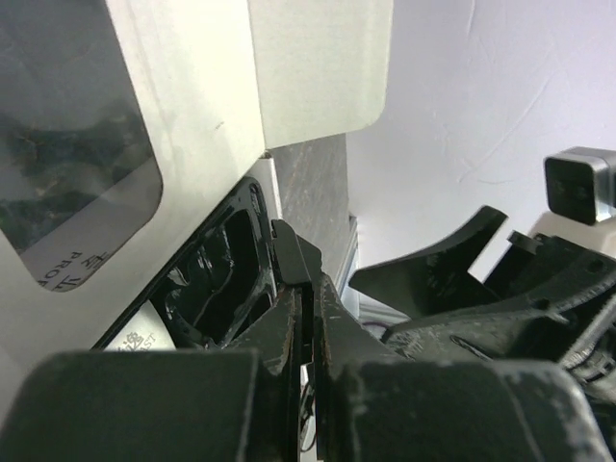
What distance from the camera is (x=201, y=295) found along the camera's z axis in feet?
0.539

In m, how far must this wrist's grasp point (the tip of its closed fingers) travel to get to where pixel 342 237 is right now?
0.518

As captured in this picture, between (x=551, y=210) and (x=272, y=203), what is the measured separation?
0.631ft

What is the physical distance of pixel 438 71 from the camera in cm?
53.2

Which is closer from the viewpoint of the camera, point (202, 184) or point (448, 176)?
point (202, 184)

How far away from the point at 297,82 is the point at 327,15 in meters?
0.027

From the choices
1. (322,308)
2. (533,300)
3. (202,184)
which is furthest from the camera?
(533,300)

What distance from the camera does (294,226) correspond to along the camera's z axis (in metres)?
0.412

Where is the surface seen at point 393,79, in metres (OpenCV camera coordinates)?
(0.117, -0.225, 0.554)

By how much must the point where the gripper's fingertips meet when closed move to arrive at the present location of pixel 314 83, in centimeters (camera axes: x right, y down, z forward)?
(0.2, -8.1, 0.8)

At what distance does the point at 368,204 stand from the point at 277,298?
0.631 metres

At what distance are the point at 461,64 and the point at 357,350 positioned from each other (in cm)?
54.7

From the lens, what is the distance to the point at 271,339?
0.082 m

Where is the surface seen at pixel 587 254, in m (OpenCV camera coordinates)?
(0.144, 0.012, 0.197)

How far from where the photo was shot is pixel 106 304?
94 mm

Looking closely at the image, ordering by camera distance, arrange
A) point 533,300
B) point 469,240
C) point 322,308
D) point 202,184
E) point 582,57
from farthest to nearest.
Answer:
point 582,57 > point 469,240 > point 533,300 > point 202,184 > point 322,308

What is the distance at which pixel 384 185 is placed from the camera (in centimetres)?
68.5

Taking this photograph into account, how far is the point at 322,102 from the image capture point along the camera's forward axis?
0.530ft

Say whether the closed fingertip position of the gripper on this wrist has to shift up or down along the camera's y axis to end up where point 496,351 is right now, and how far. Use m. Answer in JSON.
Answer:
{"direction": "down", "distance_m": 0.046}

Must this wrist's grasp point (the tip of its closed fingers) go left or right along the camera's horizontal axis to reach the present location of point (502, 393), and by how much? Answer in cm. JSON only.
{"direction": "right", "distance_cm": 1.8}

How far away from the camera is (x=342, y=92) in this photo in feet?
0.519

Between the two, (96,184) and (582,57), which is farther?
(582,57)

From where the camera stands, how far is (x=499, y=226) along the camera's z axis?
0.891 feet

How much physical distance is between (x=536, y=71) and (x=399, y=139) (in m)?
0.205

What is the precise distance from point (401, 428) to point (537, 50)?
590 millimetres

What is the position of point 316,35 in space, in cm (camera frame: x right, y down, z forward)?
(0.1, -7.7, 14.6)

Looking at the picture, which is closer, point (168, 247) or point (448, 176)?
point (168, 247)
